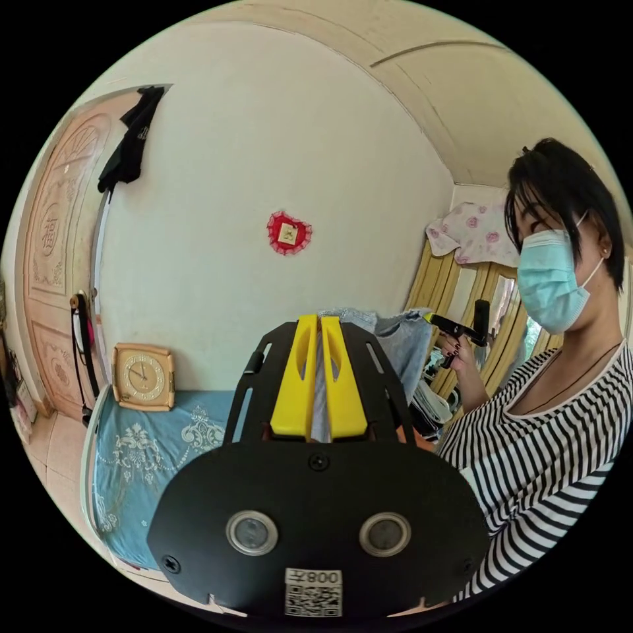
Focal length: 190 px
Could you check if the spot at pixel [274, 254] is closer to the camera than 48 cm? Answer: Nope.
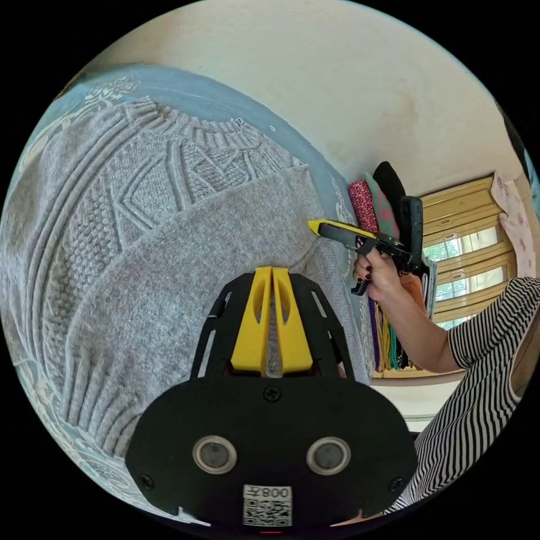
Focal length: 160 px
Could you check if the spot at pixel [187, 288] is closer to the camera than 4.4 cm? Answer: Nope.
